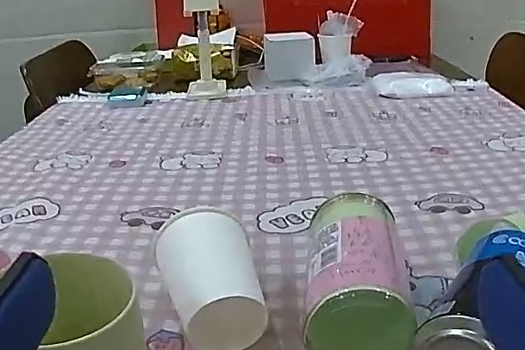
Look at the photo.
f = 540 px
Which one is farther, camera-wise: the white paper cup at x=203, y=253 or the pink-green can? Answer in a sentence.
It would be the white paper cup.
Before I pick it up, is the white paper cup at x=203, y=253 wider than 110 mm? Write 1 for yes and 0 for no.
0
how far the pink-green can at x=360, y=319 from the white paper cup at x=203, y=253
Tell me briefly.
Looks like 111 mm.
